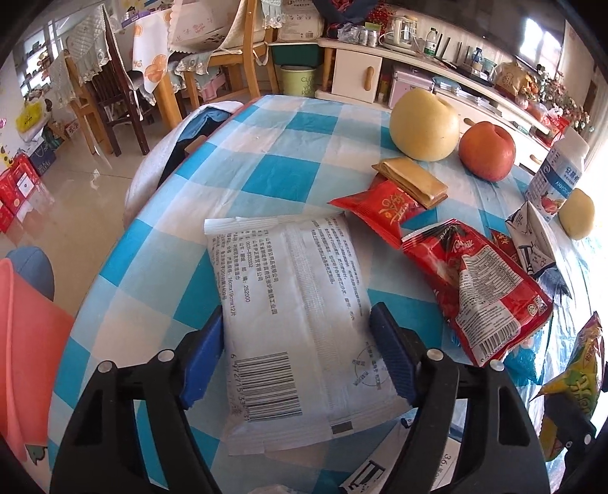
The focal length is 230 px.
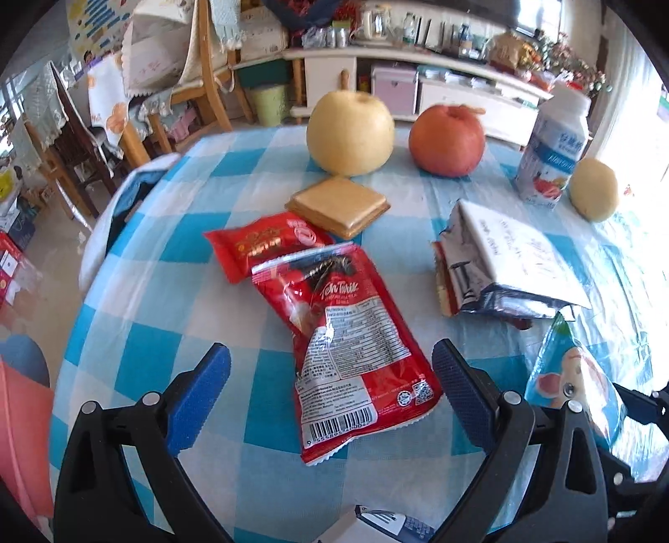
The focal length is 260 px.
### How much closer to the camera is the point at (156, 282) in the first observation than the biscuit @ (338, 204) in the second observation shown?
0.042 m

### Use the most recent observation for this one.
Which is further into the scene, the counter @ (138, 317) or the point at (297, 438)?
the counter @ (138, 317)

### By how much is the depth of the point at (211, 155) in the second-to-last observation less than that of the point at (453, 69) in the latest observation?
0.640 m

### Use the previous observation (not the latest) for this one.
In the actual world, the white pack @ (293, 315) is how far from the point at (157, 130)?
1.614 m

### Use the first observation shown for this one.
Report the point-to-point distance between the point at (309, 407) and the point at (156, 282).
0.127 m

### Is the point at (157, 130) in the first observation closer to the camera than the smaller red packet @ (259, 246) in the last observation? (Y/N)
N

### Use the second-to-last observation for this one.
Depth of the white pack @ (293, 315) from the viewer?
0.104 m

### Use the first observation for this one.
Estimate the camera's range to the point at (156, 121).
1.257 m

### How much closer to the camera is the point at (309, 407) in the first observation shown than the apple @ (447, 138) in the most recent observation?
0.103 m

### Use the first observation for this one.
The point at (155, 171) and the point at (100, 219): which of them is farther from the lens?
the point at (100, 219)

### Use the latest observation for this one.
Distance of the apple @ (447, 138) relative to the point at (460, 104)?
1.167 m

